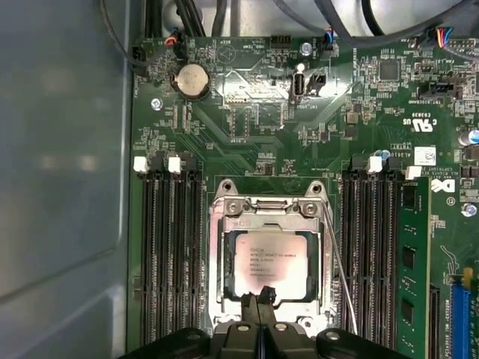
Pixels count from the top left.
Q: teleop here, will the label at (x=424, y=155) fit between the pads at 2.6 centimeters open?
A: Yes.
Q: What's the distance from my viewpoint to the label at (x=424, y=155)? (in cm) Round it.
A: 18 centimeters.
